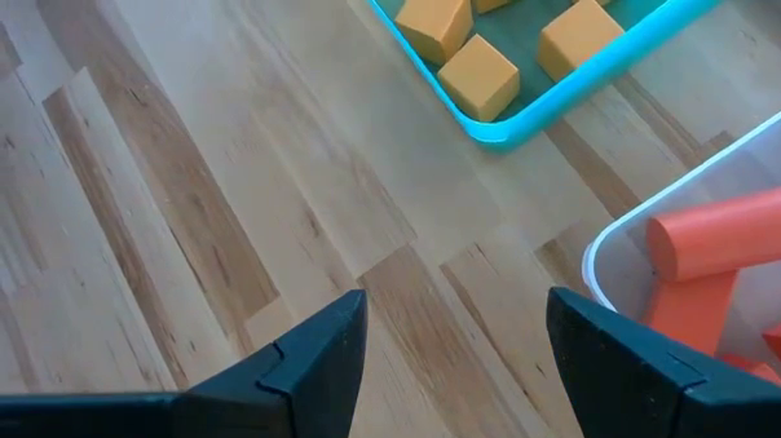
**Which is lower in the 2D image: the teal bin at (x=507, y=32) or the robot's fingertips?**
the robot's fingertips

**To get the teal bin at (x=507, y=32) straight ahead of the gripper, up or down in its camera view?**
up

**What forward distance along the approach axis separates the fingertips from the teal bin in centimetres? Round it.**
17 cm

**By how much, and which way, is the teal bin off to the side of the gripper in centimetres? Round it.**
4 cm to the right

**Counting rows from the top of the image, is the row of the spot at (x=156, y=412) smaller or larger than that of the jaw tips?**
larger

